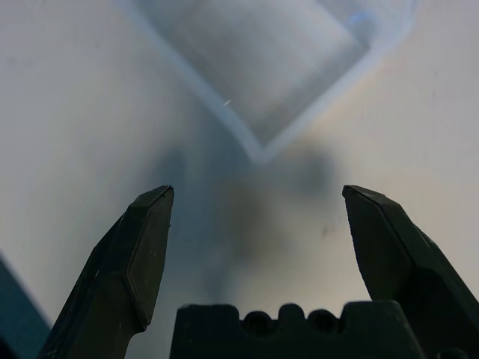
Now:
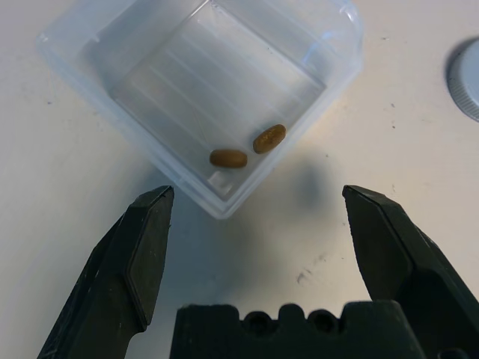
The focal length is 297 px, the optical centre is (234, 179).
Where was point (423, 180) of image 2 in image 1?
[454, 152]
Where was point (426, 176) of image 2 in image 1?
[457, 148]
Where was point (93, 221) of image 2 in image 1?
[132, 162]
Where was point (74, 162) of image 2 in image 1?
[116, 106]
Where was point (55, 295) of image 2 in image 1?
[94, 226]
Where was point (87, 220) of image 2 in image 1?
[125, 161]
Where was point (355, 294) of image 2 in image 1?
hidden
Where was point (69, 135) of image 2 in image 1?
[113, 80]
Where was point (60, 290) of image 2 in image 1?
[98, 222]
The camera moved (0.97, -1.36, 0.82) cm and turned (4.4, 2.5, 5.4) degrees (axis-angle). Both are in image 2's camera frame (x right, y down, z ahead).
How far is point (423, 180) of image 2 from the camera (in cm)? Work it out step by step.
Match in image 1: (454, 152)
Lens distortion: small
Without the rotation = (454, 152) rotated by (-4.4, -2.5, -5.4) degrees = (431, 156)
Parallax in y = 156 − 180 = -24 px
Pixels from centre = 156 − 179 = -23 px
Depth = (focal length × move down − pixels from centre × move ahead) ÷ parallax = (297 × (-1.36) − (-23) × 0.82) ÷ (-24) = (-403.92 − (-18.86)) ÷ (-24) = -385.06 ÷ (-24) = 16.0 cm
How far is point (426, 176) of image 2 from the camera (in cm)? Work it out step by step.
Match in image 1: (457, 148)
Lens distortion: too large to triangulate
Estimated depth ≈ 15.8 cm
